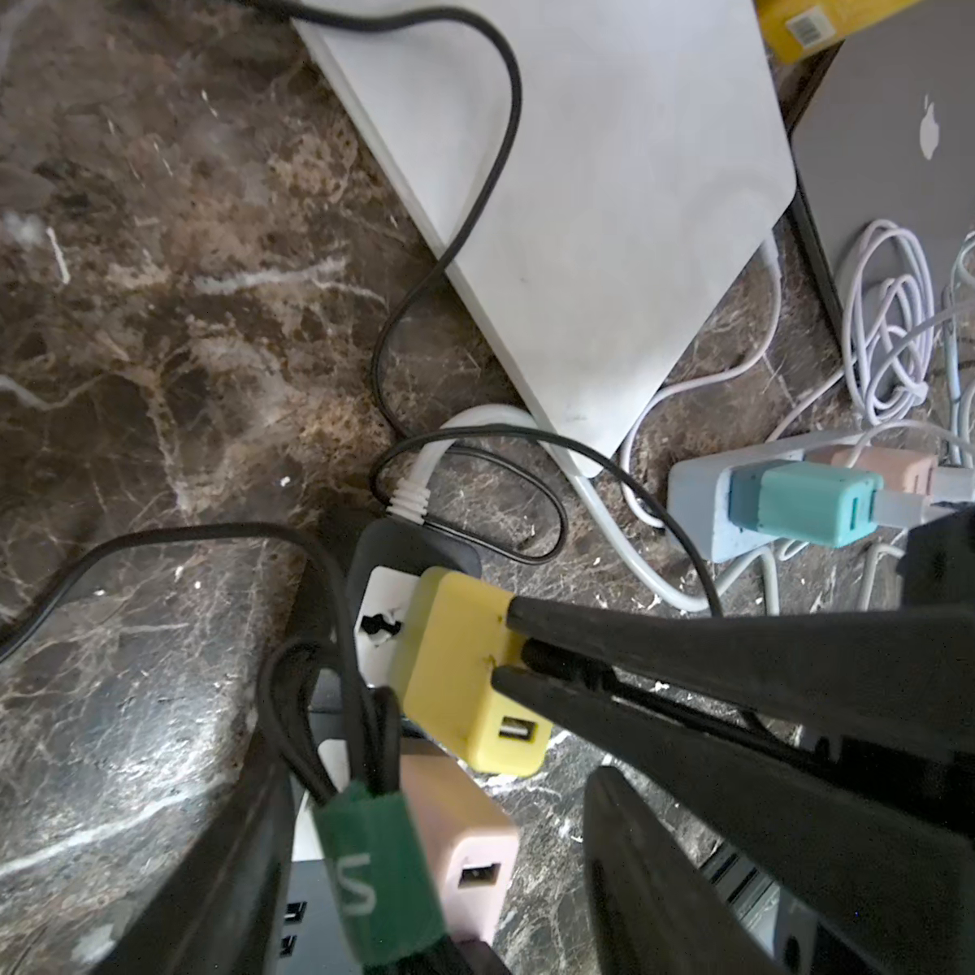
how far is the yellow charger at (453, 641) in front of gripper along the direction its pointing
In centimeters, please. Leave out the unit. 4.9
If I wanted my jaws lined up with the yellow charger at (453, 641), how far would I slide sideways? In centimeters, please. Leave out the unit. Use signs: + is left. -0.6
